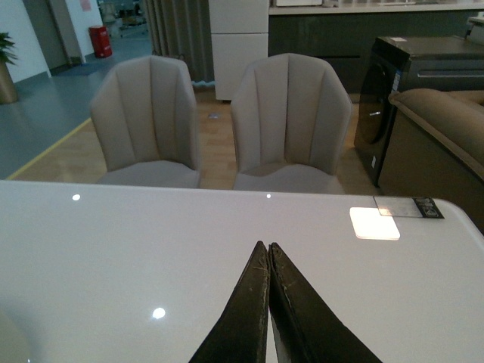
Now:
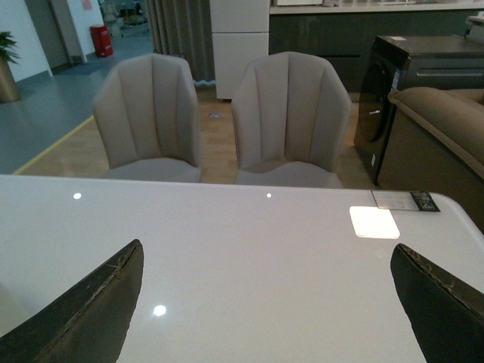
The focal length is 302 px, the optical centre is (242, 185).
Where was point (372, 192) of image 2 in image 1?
[374, 198]
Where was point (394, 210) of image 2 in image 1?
[397, 217]
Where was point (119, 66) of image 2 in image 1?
[116, 68]
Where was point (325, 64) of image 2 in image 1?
[325, 66]
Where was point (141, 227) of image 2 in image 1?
[138, 232]
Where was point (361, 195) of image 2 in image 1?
[362, 200]
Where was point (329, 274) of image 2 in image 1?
[330, 283]
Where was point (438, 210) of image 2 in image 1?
[442, 217]
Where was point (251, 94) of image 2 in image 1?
[250, 97]
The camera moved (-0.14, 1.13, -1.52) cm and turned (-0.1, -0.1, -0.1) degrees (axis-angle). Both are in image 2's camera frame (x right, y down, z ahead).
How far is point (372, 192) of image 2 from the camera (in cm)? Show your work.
Match in image 1: (374, 198)
Lens distortion: small
With the camera's turn undone = (374, 198) rotated by (0.1, 0.1, 0.1) degrees = (375, 198)
Shift in y = 198 - 192 = 6 px, too small to triangulate
Estimated depth ≈ 73.6 cm
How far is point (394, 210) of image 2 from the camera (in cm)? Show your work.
Match in image 1: (397, 217)
Lens distortion: small
With the camera's turn undone = (397, 217) rotated by (0.1, 0.1, 0.1) degrees = (398, 217)
Shift in y = 217 - 210 = 7 px, too small to triangulate
Estimated depth ≈ 67.6 cm
